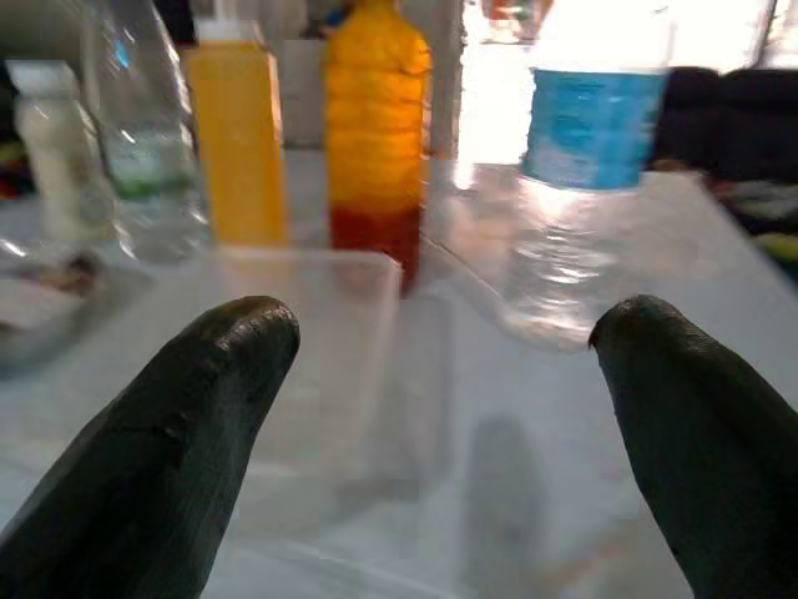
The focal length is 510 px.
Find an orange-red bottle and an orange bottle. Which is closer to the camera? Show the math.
Orange-red bottle: pixel (374, 137), depth ~ 28.9 cm
Orange bottle: pixel (237, 156), depth ~ 31.9 cm
Depths: 28.9 < 31.9
Closer: orange-red bottle
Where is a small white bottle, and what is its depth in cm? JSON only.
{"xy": [51, 151], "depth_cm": 38.3}
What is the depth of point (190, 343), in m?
0.07
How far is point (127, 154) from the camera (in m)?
0.35
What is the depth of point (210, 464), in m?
0.07
